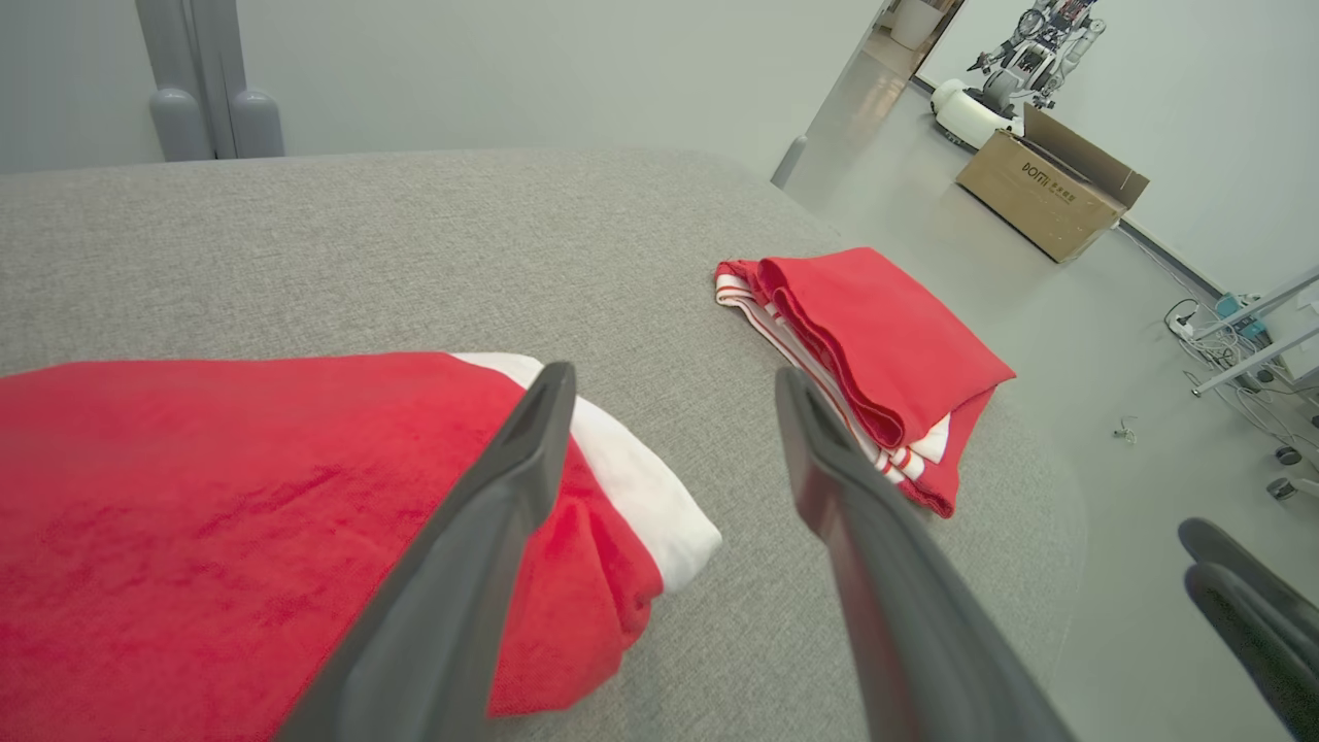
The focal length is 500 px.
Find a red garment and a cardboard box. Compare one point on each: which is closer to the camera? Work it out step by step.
Red garment: pixel (227, 485), depth ≈ 10.5 cm
Cardboard box: pixel (1042, 176), depth ≈ 193.5 cm
Comparison: 10.5 < 193.5
Answer: red garment
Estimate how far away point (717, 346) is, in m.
0.292
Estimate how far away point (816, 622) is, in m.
0.208
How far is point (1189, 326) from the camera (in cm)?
210.1
